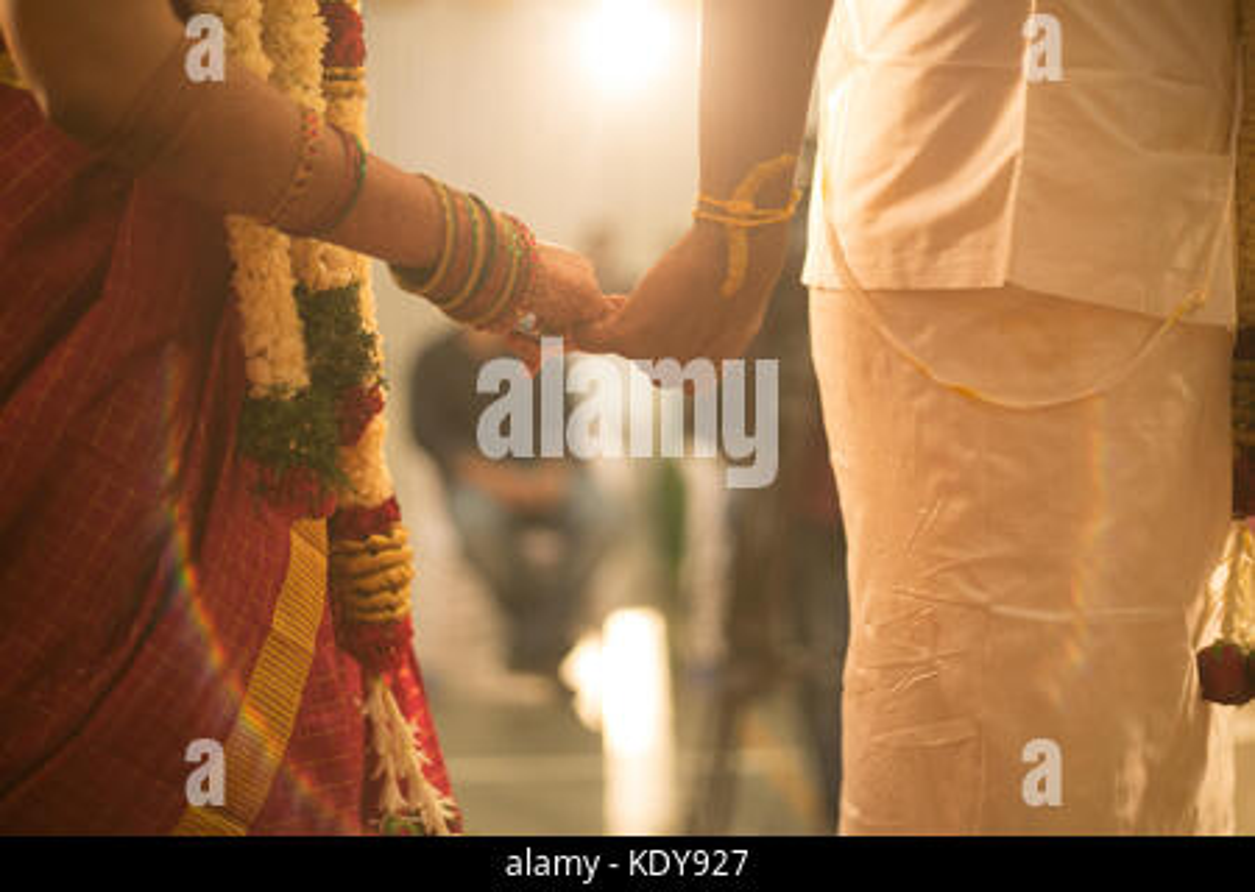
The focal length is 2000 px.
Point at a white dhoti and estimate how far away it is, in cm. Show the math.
Position in the image: (1024, 567)
Endpoints: (997, 294), (1058, 829)
Apparent span = sqrt((1058 - 997)^2 + (829 - 294)^2) = 538 px
Actual span: about 52.0 cm
Distance = focal length * actual span / apparent span = 2000 * 52.0 / 538 = 193.3 cm
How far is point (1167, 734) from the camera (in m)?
1.951
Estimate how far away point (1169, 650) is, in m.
1.937
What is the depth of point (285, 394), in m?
1.873
